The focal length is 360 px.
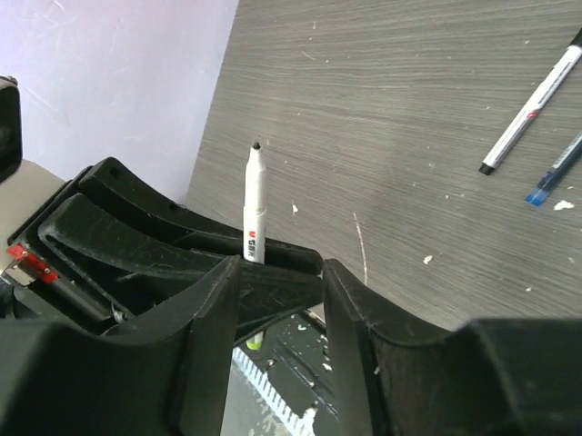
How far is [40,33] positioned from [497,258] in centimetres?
68.5

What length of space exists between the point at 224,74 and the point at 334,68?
11.44 inches

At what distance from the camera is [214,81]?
0.716 m

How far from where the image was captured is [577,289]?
0.765ft

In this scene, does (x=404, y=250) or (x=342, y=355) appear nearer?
(x=342, y=355)

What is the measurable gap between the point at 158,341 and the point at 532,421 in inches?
2.06

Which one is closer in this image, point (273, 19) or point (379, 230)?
point (379, 230)

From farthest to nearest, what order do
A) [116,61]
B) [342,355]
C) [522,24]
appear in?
[116,61] → [522,24] → [342,355]

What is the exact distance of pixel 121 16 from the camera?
1.950ft

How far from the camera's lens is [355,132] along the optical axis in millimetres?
396

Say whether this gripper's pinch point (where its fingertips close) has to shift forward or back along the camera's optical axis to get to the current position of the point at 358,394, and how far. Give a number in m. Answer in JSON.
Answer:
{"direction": "back", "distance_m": 0.072}

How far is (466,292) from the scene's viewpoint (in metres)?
0.286

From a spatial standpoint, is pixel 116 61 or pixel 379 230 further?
pixel 116 61

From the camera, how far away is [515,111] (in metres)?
0.274

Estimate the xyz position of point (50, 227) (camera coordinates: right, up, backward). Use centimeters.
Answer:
(-8.7, -0.2, -13.1)

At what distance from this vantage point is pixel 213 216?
62.3 cm

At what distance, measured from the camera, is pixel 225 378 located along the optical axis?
0.116m

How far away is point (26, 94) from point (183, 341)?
2.194 feet

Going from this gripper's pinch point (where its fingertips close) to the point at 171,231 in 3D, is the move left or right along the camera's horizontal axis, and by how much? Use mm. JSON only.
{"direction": "left", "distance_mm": 54}

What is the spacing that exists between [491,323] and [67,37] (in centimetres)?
71.5

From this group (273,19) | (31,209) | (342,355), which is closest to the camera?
(342,355)

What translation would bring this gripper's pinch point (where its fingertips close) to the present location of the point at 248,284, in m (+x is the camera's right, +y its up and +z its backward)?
(-0.015, -0.011, -0.017)

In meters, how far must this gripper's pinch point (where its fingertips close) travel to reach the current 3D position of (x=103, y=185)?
0.089

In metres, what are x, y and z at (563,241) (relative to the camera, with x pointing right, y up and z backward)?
(0.190, -0.013, -0.242)

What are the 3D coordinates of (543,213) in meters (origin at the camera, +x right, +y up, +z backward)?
(0.184, 0.006, -0.252)

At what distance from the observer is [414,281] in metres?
0.322

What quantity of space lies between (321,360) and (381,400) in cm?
35.4
